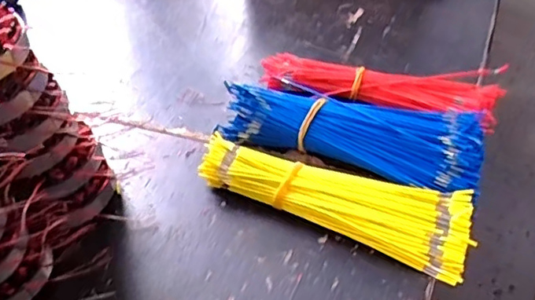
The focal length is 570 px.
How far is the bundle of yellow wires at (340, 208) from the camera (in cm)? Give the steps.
Opposite edges: (211, 138), (477, 244)
True size ≈ 24.8 cm
Size in the image = √((477 - 211)² + (244 - 138)²) = 286 px
Depth = focal length × true size / size in the image = 570 × 24.8 / 286 = 49.4 cm
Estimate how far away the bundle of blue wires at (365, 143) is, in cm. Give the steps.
Opposite edges: (217, 125), (484, 158)
True size ≈ 25.5 cm
Size in the image = √((484 - 217)² + (158 - 125)²) = 269 px
Depth = focal length × true size / size in the image = 570 × 25.5 / 269 = 54.0 cm
